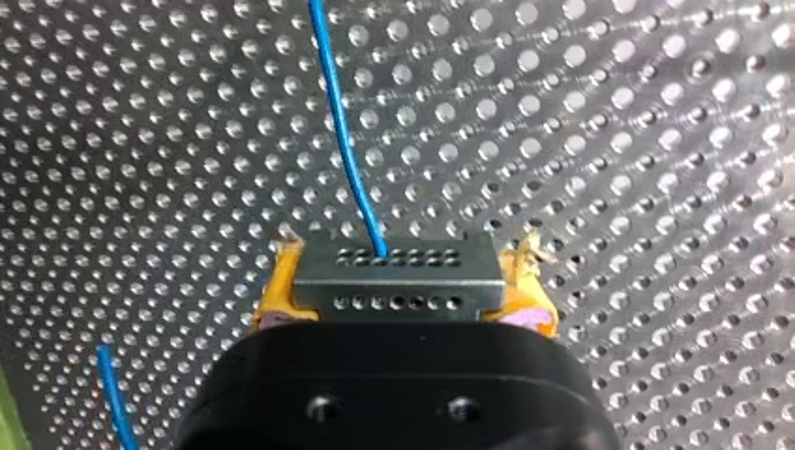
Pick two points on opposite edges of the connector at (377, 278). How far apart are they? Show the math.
Real span ≈ 4.5 cm
Edges: (287, 281), (501, 276)
Span in pixels = sqrt((501 - 287)^2 + (281 - 276)^2) = 214 px
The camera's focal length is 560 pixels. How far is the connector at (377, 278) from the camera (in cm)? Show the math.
Depth = focal length * real span / span in pixels = 560 * 4.5 / 214 = 11.8 cm
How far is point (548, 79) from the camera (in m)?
0.255
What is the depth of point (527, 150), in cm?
27.0
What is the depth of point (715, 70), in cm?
23.5
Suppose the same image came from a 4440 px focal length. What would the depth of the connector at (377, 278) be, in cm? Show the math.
Depth = focal length * real span / span in pixels = 4440 * 4.5 / 214 = 93.4 cm
